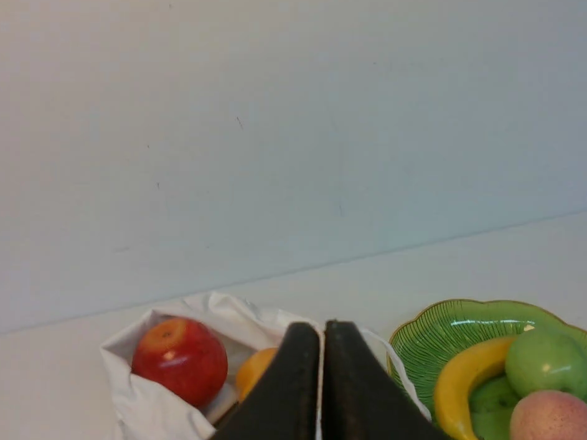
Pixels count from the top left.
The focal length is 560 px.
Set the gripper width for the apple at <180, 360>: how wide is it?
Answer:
That'd be about 80 mm.
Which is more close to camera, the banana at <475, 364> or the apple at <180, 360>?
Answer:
The apple is closer to the camera.
